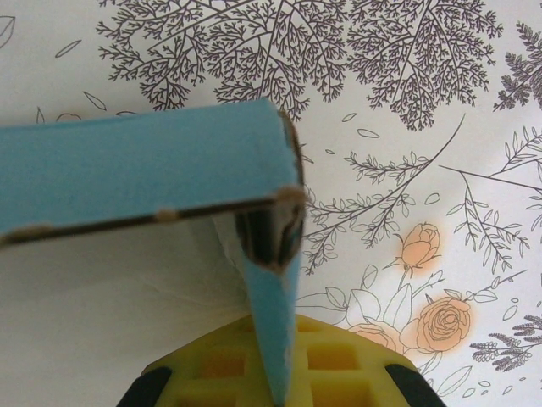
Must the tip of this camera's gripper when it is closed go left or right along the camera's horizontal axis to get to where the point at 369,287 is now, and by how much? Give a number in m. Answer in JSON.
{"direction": "right", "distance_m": 0.038}

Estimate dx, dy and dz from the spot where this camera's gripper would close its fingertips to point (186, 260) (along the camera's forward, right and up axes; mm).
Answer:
(27, -33, 15)

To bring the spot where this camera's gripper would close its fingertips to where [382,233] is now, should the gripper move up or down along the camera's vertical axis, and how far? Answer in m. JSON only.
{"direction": "up", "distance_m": 0.023}

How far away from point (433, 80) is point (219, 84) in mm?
81

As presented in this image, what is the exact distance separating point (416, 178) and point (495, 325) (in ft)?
0.270

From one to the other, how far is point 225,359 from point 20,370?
9.7 cm

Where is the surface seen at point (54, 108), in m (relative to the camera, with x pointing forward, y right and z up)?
(0.104, -0.070, 0.030)

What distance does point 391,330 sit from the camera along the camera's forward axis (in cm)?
14.1

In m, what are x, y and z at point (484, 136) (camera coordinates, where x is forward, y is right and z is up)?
(0.134, 0.086, 0.027)

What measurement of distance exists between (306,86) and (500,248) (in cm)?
11.1

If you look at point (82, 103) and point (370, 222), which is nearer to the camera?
point (82, 103)

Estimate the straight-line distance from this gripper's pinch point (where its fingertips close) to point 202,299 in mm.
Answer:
42

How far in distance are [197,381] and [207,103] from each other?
0.085 metres

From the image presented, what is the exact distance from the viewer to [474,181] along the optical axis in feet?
0.447

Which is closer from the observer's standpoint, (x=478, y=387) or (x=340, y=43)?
(x=340, y=43)

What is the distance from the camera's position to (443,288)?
142mm

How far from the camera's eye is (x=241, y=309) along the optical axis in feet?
0.419

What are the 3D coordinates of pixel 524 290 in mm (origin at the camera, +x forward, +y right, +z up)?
(150, 116, -40)

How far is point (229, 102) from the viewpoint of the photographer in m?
0.113

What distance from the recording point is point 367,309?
13.7cm

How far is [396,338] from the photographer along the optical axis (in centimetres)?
14.2

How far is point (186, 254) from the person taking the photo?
120 mm

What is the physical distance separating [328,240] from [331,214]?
1.0 centimetres

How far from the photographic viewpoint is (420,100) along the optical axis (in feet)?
0.414

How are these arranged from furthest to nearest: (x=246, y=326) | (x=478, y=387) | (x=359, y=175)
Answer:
(x=478, y=387) → (x=359, y=175) → (x=246, y=326)

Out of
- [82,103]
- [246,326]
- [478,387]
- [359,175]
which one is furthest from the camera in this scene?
[478,387]
